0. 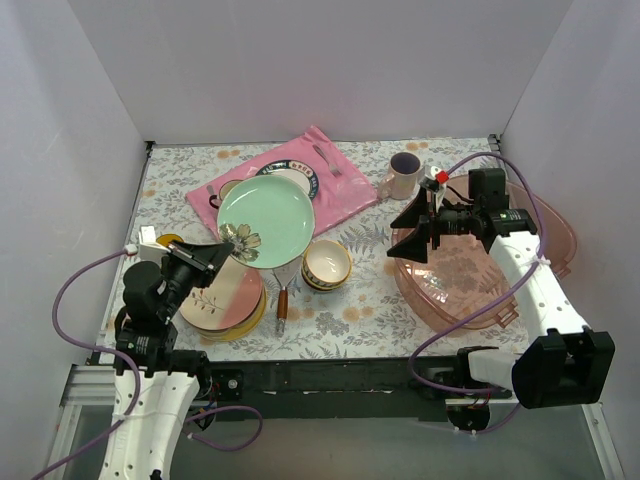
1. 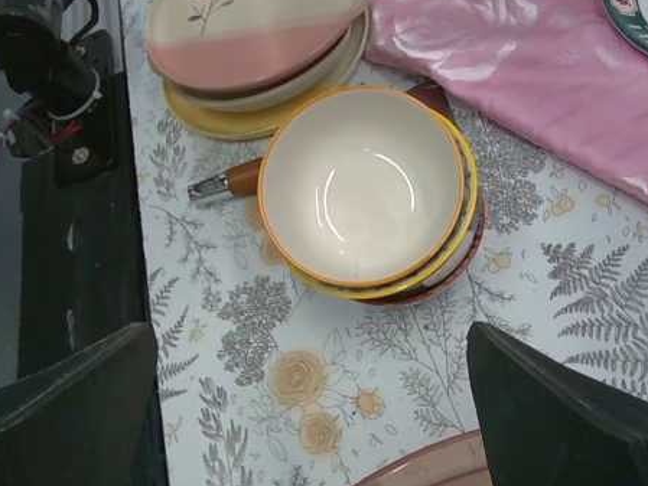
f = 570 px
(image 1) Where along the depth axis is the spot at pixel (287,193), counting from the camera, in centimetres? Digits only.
32.5

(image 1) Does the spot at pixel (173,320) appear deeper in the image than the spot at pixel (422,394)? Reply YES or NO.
YES

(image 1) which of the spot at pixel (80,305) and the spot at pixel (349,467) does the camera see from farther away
spot at pixel (80,305)

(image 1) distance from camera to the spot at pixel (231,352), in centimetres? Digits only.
41.9

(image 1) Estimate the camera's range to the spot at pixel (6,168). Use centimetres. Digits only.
59.2

